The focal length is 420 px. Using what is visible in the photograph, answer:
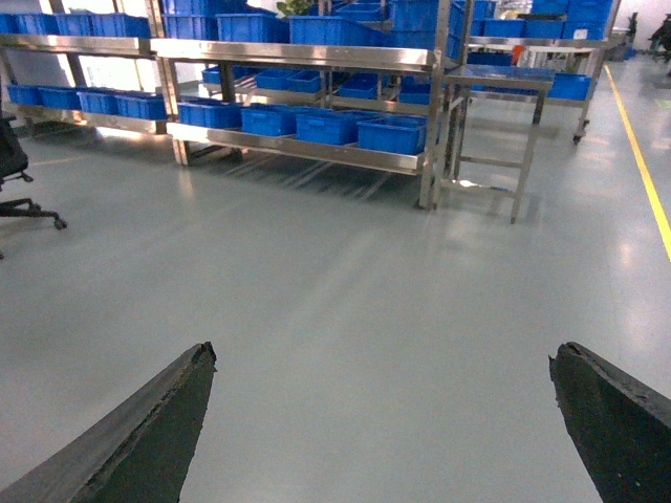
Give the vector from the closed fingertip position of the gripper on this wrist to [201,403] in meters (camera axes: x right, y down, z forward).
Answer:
(-0.040, 0.009, -0.009)

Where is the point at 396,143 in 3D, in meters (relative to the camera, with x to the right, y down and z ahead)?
(0.311, -0.664, 2.368)

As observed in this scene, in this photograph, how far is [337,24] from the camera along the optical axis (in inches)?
87.48

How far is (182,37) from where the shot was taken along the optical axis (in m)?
2.62

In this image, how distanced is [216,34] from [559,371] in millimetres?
3013

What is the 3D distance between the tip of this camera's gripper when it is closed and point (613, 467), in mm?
51

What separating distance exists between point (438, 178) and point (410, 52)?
2.389ft

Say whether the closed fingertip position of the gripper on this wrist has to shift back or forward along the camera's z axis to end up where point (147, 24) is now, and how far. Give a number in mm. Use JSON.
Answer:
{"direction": "forward", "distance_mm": 2744}

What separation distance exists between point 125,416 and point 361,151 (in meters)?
2.47

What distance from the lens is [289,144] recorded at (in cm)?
263.0

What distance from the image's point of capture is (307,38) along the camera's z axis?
2326 mm

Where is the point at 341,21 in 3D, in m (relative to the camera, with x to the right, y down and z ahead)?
(-0.001, -1.263, 2.207)

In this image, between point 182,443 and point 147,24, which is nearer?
point 182,443

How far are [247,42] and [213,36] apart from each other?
0.30m

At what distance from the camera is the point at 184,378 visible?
8.3 cm

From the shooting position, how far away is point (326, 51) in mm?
2247

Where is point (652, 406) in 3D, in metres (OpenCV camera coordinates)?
(0.056, 0.026, 0.075)

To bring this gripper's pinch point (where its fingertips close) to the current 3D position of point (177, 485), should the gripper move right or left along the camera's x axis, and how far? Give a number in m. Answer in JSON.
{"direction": "left", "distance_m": 0.042}

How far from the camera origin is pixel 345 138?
8.561ft

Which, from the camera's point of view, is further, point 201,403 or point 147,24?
point 147,24

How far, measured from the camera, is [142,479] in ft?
0.23

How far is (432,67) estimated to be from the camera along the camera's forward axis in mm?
2171

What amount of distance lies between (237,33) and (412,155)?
1267 mm

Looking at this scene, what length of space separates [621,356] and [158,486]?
1778mm
